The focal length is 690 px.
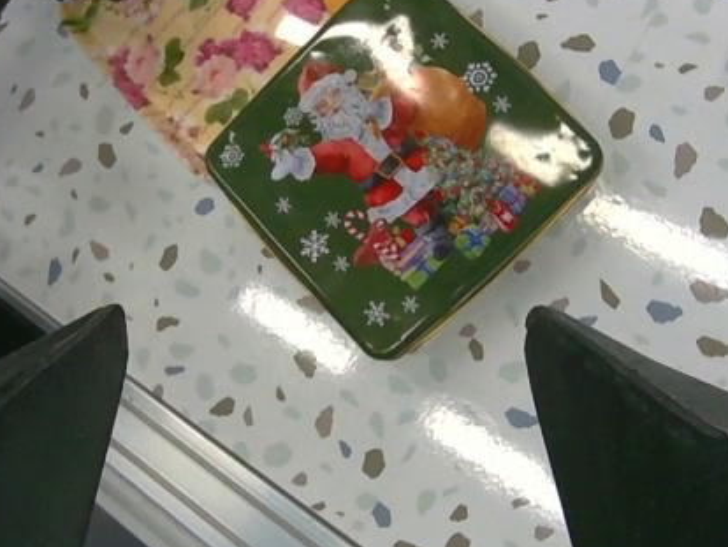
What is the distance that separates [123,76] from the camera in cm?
50.5

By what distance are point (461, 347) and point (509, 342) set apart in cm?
2.9

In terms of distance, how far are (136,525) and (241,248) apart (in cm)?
20.8

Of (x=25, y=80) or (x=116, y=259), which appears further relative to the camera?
(x=25, y=80)

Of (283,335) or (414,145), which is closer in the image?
(414,145)

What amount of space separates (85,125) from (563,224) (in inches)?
14.20

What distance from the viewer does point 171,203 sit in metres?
0.496

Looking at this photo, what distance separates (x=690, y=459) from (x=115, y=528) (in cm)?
48.6

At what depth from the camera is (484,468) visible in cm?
42.7

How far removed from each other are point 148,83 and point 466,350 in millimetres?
302

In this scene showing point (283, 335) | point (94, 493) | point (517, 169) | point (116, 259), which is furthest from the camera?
point (116, 259)

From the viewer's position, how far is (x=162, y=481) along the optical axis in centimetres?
48.4

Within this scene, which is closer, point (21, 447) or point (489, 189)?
point (21, 447)

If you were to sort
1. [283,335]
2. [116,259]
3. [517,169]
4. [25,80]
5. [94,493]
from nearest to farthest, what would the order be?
[94,493] → [517,169] → [283,335] → [116,259] → [25,80]

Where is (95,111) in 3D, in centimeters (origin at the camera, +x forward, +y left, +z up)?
(51.9, 20.7, 12.5)

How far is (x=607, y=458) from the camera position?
10.9 centimetres

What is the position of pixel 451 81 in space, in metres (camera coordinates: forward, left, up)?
(0.375, -0.047, 0.105)

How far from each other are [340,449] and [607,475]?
1.171ft

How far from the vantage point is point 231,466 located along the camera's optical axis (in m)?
0.472

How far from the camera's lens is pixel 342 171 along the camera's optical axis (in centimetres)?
39.1

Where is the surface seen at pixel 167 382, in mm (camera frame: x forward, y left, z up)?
(490, 140, -77)

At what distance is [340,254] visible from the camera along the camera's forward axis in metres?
0.390

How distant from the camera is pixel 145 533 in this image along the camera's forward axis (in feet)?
1.587
